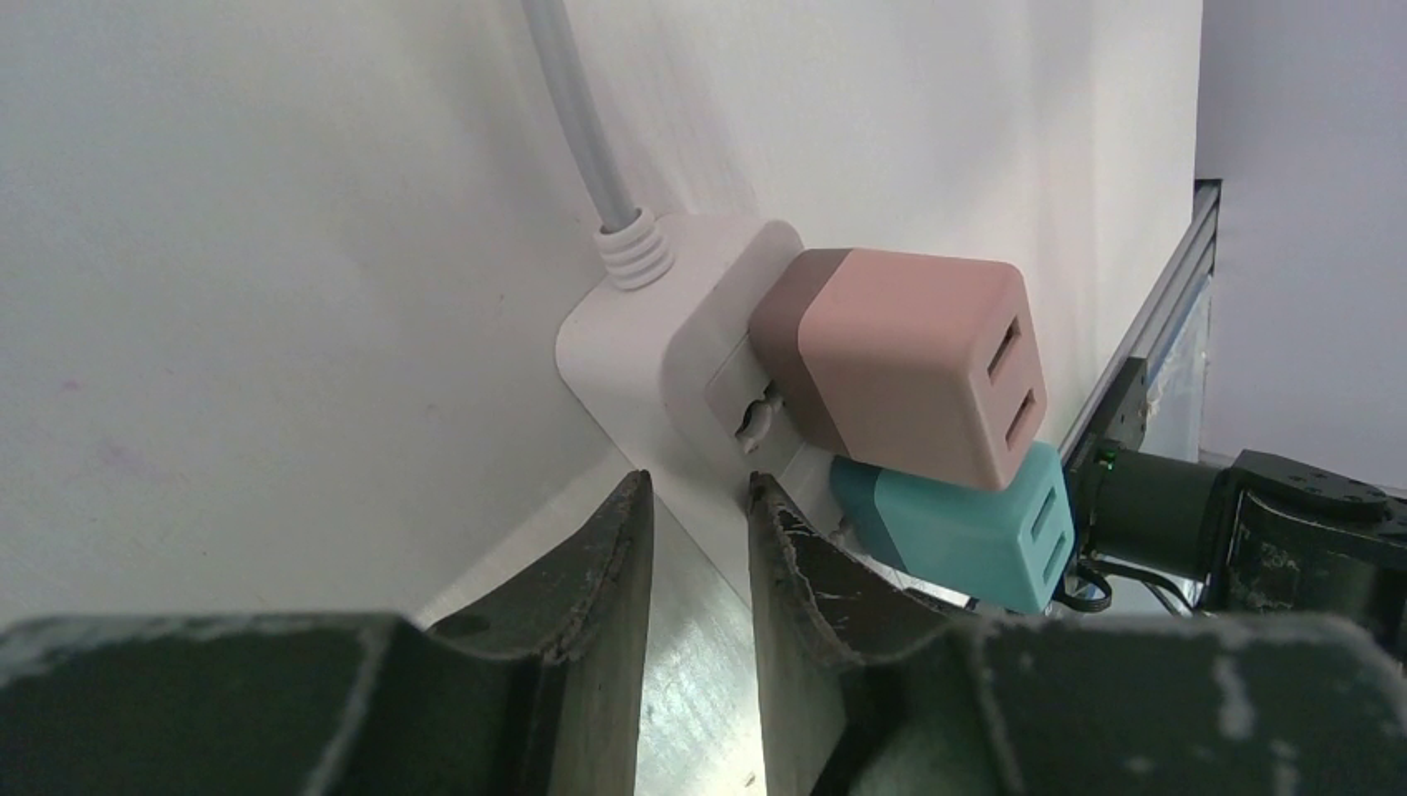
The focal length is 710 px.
straight-line distance the teal adapter @ 984,543 to the pink adapter @ 891,335	2.2 inches
the pink adapter @ 891,335 breadth	2.1 inches
the teal adapter @ 984,543/the pink adapter @ 891,335 closer to camera	The pink adapter
